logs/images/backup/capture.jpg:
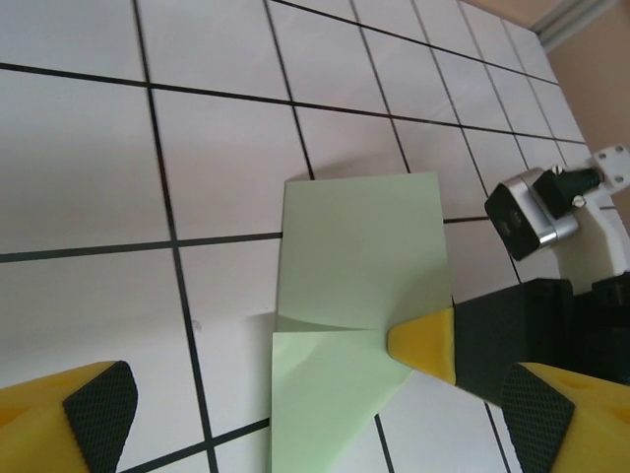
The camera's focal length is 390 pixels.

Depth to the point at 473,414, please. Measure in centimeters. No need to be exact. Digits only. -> 27
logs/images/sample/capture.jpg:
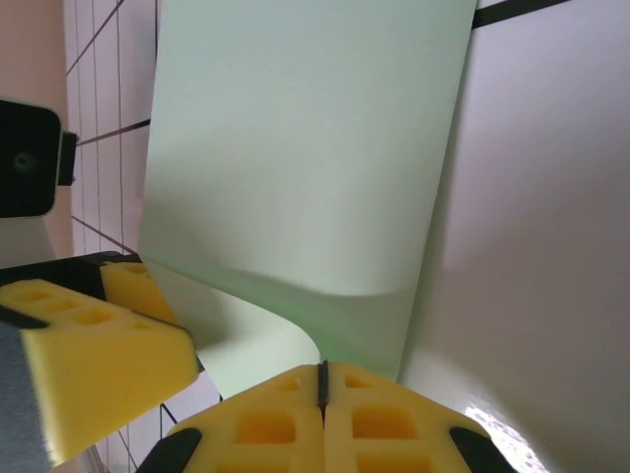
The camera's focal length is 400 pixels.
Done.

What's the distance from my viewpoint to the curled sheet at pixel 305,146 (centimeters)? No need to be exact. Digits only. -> 11
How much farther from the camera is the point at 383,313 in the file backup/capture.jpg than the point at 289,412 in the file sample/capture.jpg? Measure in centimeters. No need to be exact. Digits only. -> 15
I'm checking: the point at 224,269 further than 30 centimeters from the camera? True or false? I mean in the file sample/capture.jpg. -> False
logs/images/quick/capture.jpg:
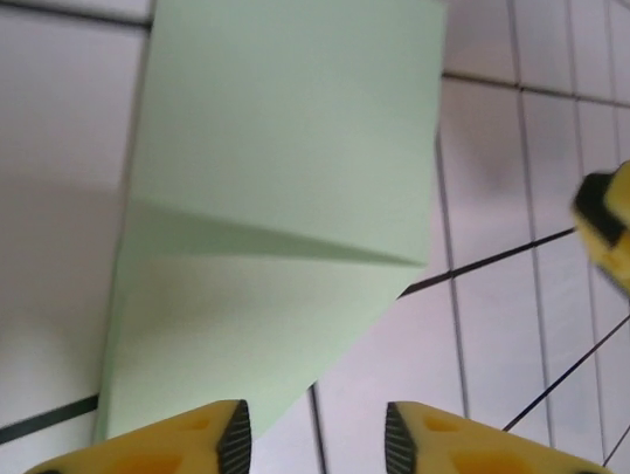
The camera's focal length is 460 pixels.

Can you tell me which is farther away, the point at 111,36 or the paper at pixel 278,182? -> paper at pixel 278,182
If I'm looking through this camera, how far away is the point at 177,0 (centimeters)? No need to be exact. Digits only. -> 14
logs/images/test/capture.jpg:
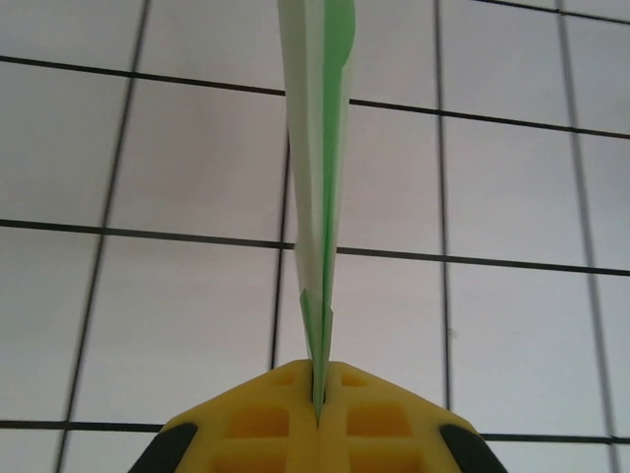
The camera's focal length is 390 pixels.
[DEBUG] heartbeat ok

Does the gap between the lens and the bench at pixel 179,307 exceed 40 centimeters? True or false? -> False
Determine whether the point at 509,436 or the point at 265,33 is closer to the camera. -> point at 509,436
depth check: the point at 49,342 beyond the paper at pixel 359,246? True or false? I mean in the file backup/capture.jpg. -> False
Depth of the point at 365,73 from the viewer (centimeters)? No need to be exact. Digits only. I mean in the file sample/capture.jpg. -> 11
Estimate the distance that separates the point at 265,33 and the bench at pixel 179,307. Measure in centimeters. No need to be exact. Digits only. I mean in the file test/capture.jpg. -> 19
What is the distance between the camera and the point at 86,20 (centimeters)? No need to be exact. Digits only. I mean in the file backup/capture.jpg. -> 22
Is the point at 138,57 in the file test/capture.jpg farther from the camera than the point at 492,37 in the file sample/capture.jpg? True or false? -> True
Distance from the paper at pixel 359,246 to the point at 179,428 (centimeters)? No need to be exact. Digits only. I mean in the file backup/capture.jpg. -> 13
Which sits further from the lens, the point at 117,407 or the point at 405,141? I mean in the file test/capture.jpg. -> point at 405,141
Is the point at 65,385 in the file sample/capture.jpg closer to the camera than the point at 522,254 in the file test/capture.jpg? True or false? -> True
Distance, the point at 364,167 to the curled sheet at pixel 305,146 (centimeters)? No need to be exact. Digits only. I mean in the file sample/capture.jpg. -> 2
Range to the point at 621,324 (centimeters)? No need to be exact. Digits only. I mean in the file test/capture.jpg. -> 24
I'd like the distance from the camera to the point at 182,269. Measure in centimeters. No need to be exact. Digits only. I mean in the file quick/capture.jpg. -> 14
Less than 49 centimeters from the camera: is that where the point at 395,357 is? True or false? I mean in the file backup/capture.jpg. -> True
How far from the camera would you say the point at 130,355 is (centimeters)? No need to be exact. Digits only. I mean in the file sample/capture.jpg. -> 10
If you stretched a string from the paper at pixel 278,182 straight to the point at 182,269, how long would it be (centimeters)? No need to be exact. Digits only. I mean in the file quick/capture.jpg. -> 5
